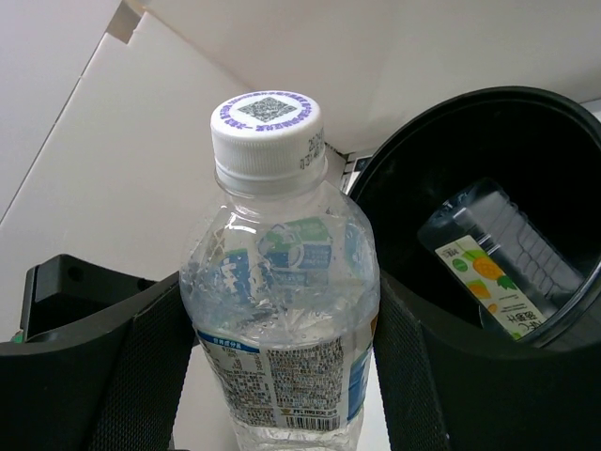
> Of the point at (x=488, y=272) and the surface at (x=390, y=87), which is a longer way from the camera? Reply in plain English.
The surface at (x=390, y=87) lies farther out.
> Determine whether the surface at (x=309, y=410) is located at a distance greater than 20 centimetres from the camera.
no
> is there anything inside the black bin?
Yes, there's a clear plastic item in it.
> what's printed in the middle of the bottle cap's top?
a dark QR-style square code
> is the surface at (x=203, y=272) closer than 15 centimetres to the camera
yes
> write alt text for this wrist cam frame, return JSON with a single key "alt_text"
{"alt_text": "A gripper holds a clear plastic bottle with a white cap beside a round black bin containing a clear plastic item with a fruit label."}
